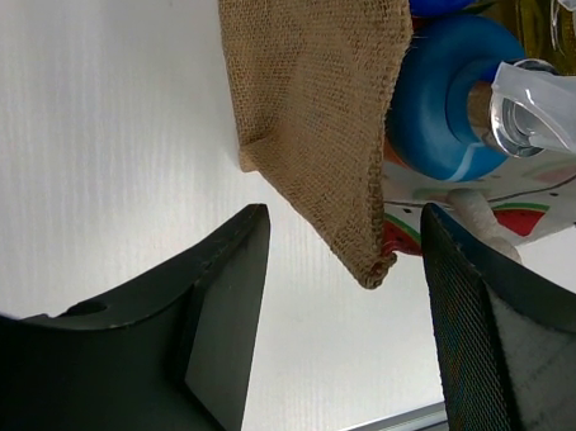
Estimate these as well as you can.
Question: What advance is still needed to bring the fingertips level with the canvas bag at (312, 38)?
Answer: around 3.1 inches

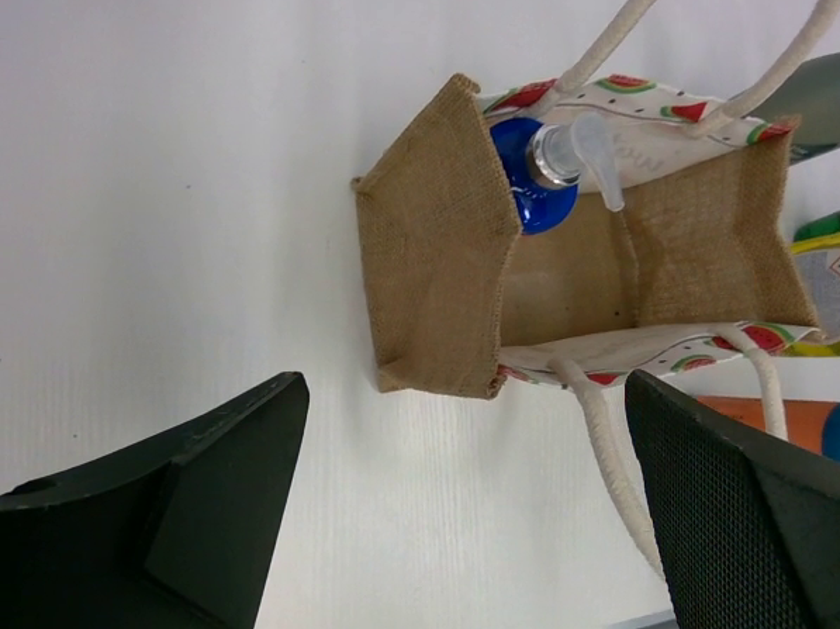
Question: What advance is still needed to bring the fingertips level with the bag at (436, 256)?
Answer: around 5.3 inches

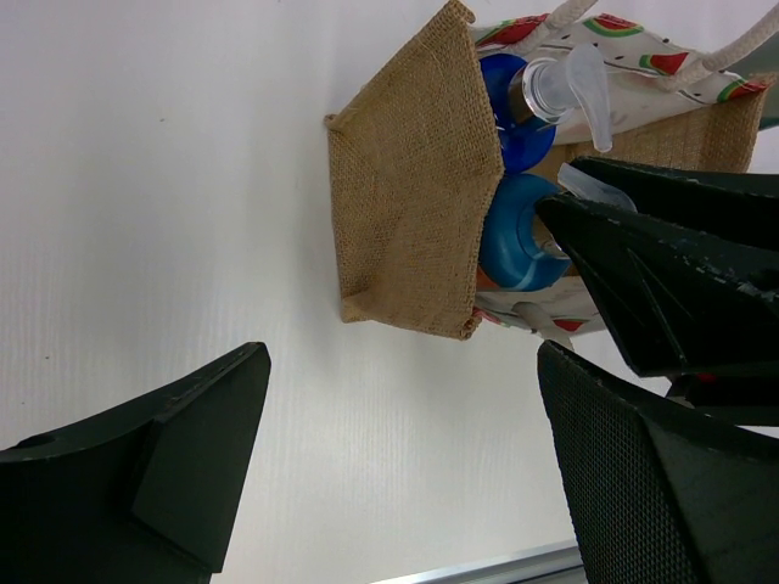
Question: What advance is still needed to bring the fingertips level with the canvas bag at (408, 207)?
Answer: around 4.9 inches

